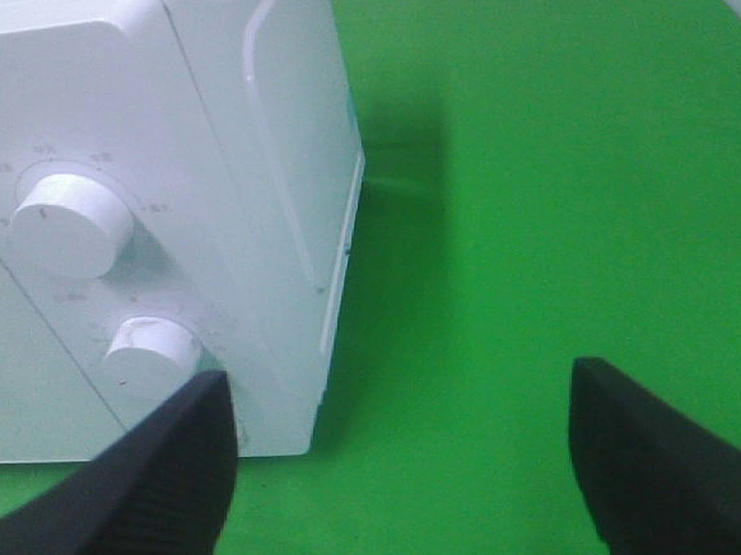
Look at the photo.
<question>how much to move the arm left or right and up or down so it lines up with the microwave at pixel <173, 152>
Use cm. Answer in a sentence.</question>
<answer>Jog 7.0 cm left and 2.4 cm up.</answer>
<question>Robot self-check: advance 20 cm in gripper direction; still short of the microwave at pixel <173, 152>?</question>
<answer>no</answer>
